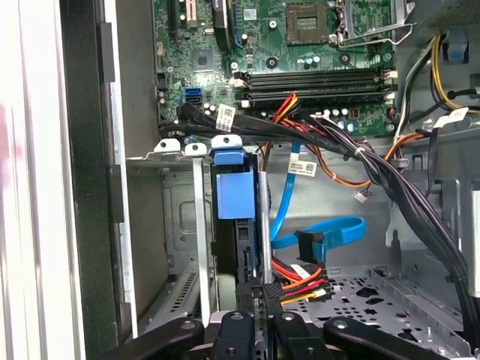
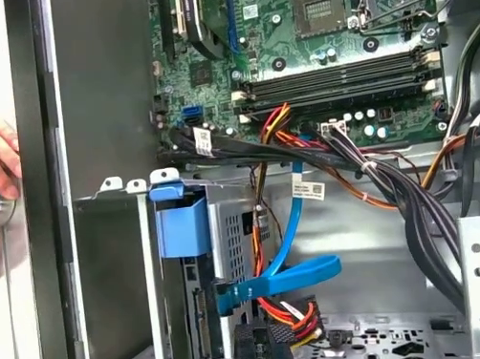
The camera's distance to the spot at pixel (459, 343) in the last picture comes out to 263 mm.
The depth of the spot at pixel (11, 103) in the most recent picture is 445 mm.
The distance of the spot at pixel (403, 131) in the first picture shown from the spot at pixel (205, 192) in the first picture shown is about 240 mm.
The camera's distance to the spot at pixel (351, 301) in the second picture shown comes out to 325 mm.
